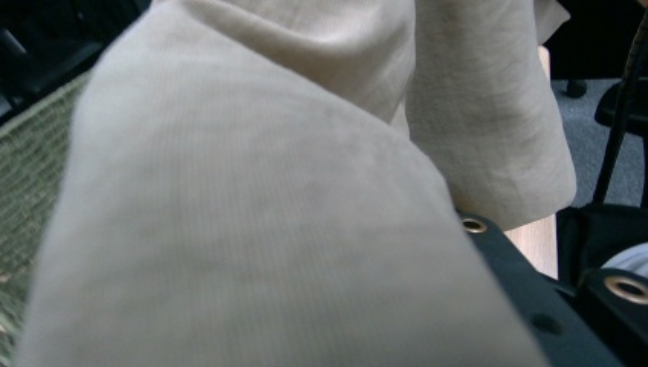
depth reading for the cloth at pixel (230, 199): 55 mm
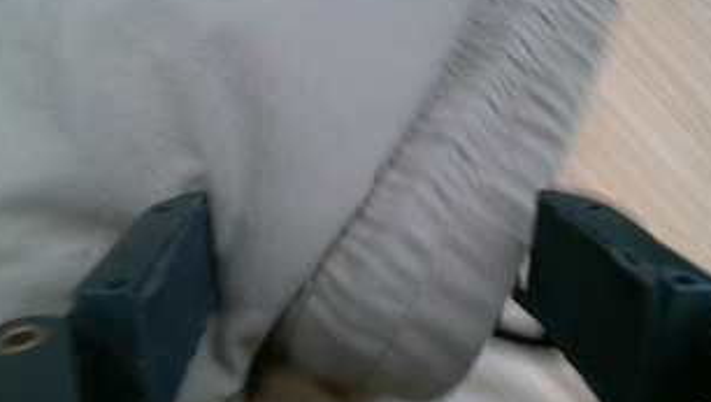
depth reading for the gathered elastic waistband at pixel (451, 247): 110 mm
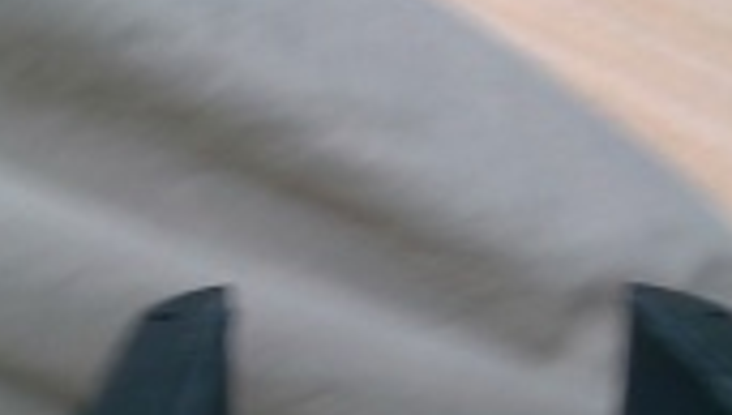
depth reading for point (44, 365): 180 mm
